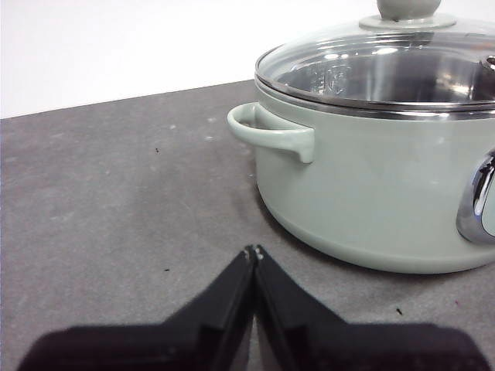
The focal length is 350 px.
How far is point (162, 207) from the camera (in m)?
0.38
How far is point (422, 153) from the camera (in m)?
0.20
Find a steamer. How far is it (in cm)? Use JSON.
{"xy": [371, 185], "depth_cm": 21.4}
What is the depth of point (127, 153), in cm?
50.2
